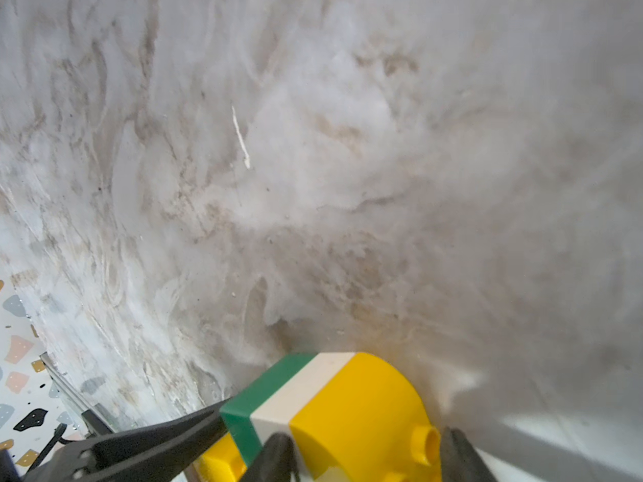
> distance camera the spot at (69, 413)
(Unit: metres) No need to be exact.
About 0.70 m.
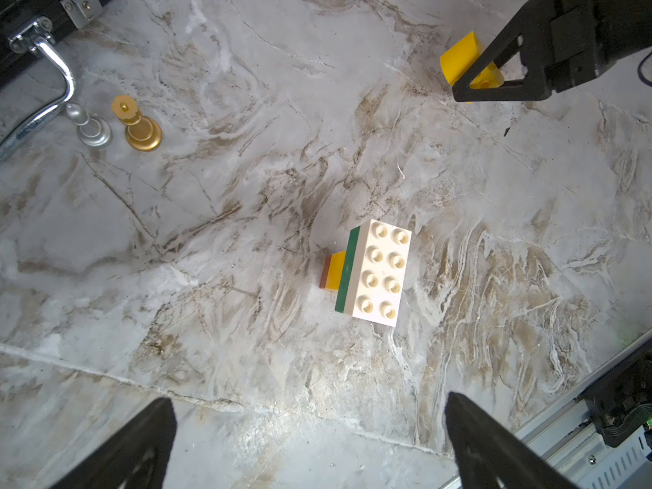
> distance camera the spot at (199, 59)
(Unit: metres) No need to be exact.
About 0.27 m.
